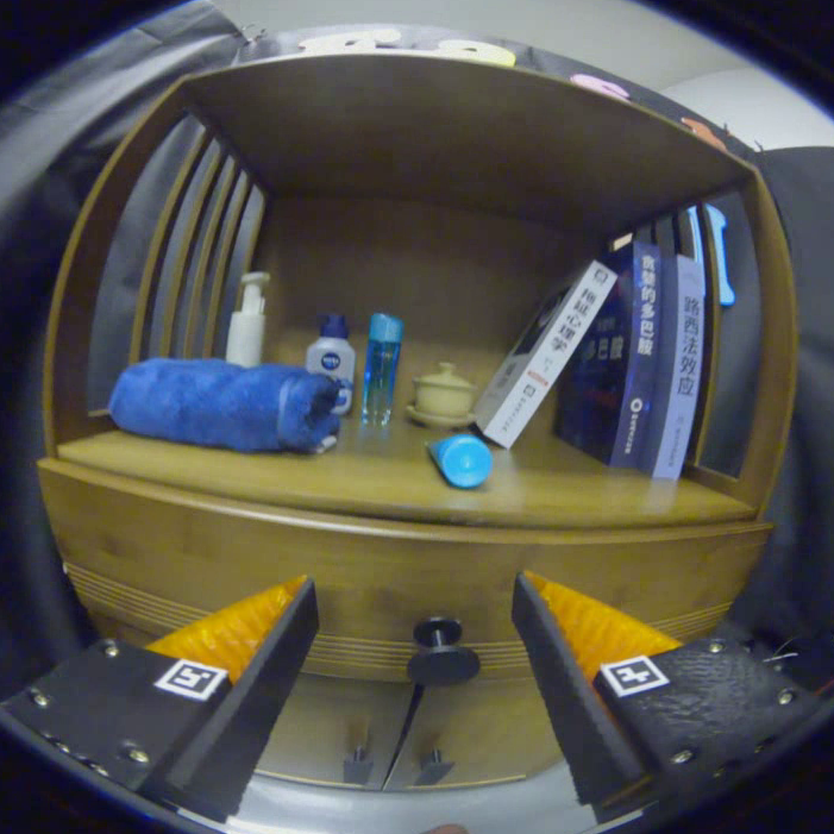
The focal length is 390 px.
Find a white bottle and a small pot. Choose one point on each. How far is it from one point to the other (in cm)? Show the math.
White bottle: at (330, 352), depth ≈ 44.9 cm
Small pot: at (445, 394), depth ≈ 43.6 cm
Gap in the image plane ≈ 14.9 cm
Depth gap = 44.9 - 43.6 = 1.3 cm
Total distance = sqrt(gap in the image plane^2 + depth gap^2) = sqrt(14.9^2 + 1.3^2) = 15.0 cm
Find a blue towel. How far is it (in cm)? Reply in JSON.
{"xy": [207, 403], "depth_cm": 23.3}
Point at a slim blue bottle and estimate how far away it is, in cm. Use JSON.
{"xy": [382, 356], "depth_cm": 44.5}
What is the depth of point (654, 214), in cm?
36.6
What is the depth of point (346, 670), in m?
0.194
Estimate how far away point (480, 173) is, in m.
0.371
